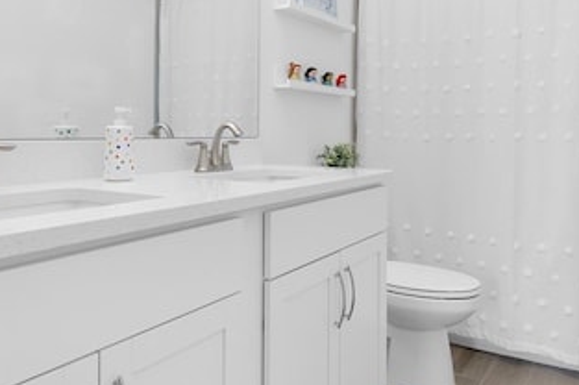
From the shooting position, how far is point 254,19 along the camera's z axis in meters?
1.98

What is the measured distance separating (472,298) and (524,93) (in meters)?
0.90

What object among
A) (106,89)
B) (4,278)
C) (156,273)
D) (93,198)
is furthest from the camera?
(106,89)

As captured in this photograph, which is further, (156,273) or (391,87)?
(391,87)

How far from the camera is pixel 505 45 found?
7.54ft

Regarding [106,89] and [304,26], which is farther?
[304,26]

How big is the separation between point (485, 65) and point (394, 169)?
63cm

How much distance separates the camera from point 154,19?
1.62m

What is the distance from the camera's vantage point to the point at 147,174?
1647 mm

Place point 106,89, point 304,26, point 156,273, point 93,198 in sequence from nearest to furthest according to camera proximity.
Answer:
point 156,273 → point 93,198 → point 106,89 → point 304,26

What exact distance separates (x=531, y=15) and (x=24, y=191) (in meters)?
2.03

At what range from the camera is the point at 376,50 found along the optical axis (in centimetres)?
263

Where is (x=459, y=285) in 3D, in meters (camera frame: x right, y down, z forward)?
(0.63, 0.34, 2.07)

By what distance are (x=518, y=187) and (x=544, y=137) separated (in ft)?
0.77

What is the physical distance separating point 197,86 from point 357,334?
0.91 meters

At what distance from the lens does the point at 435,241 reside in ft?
8.38

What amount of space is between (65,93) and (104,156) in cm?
19

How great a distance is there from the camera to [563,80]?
218cm

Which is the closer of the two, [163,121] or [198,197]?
[198,197]

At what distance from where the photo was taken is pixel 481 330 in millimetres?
2478

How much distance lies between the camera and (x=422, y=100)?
2524 mm

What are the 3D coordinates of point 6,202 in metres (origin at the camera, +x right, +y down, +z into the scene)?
(-0.59, 0.02, 1.18)

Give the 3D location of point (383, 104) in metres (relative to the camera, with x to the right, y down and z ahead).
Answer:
(0.46, -0.43, 2.63)
